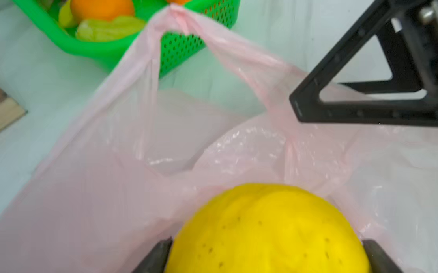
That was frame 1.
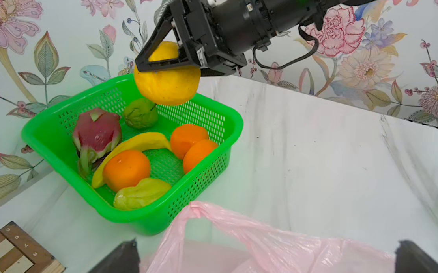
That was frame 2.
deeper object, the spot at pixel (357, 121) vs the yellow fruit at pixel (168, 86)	The spot at pixel (357, 121).
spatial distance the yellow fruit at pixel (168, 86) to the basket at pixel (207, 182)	230 millimeters.
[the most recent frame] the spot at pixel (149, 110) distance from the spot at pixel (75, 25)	226 millimeters.
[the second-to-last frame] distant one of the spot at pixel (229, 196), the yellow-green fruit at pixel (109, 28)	The yellow-green fruit at pixel (109, 28).
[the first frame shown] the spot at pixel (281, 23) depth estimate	397 millimeters.
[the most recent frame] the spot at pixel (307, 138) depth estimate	574 millimeters.
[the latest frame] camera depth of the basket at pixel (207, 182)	496 millimeters.
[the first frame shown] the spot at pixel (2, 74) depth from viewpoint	391 millimeters.
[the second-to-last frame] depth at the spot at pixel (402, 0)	88 millimeters.
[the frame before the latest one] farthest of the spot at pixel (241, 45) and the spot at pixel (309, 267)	The spot at pixel (241, 45).
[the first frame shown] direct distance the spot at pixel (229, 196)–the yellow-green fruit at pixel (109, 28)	278 millimeters.
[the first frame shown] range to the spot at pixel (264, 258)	73 millimeters.
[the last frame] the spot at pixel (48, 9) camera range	570 millimeters.
